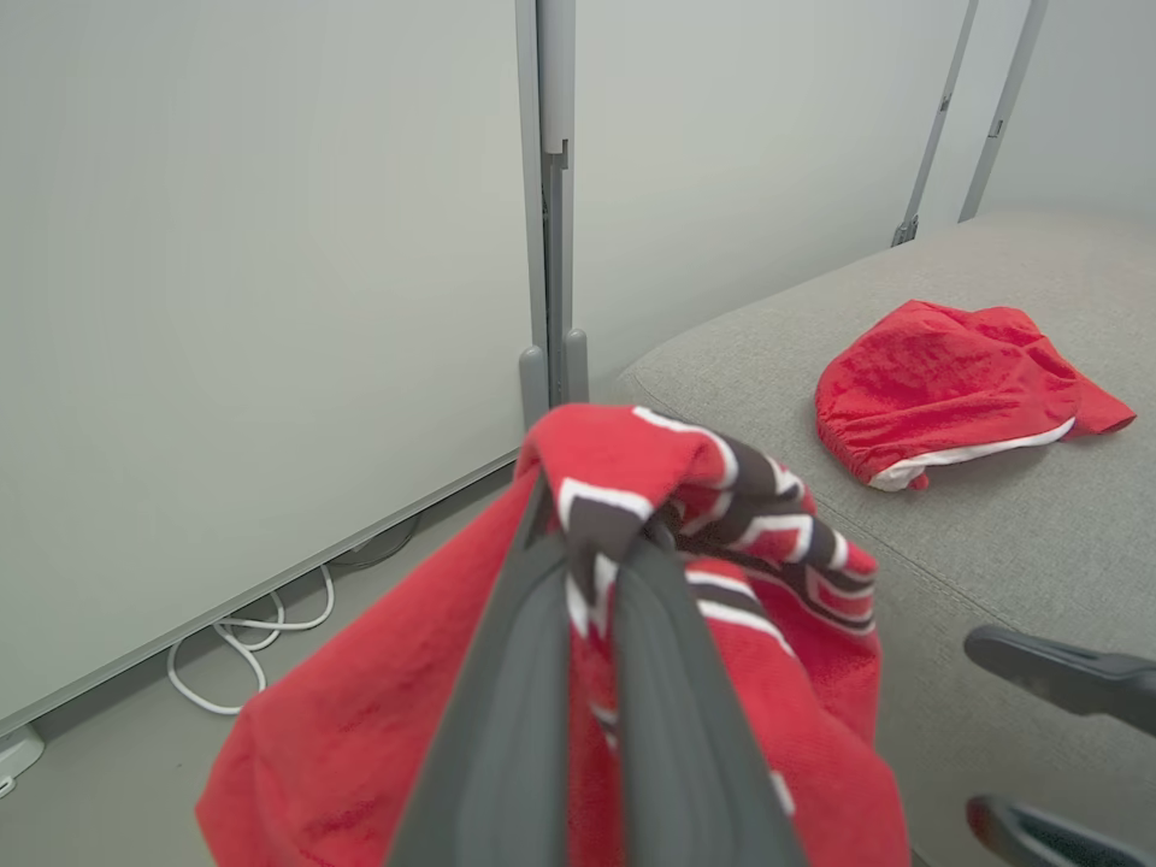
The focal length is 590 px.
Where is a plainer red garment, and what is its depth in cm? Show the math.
Position in the image: (950, 389)
Edge pixels: (817, 424), (1056, 353)
Span in pixels = sqrt((1056 - 817)^2 + (424 - 353)^2) = 249 px
Real span: about 17.8 cm
Depth = focal length * real span / span in pixels = 590 * 17.8 / 249 = 42.2 cm
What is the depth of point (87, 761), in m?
0.576
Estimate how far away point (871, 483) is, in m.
0.413
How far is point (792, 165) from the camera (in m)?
1.014
